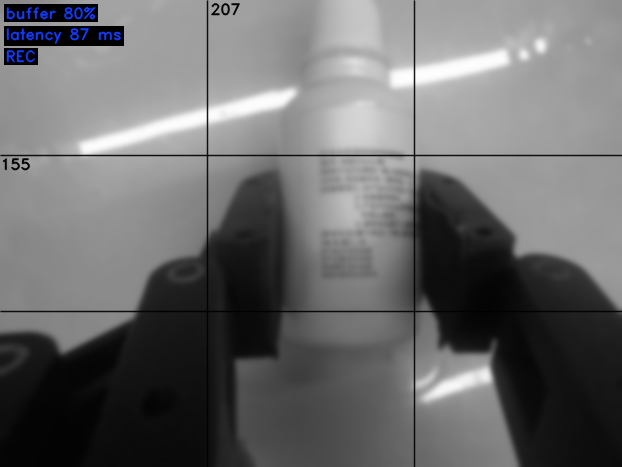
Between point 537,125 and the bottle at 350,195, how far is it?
2.7 in
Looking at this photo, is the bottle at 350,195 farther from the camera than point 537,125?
Nope
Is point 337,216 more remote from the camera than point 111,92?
Nope
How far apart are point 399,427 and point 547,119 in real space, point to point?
3.6 in
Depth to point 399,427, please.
4.3 in
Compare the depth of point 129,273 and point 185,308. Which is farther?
Point 129,273
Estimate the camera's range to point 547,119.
4.5 in
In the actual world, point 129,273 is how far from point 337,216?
2.4 in
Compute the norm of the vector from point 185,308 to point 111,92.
2.9 in
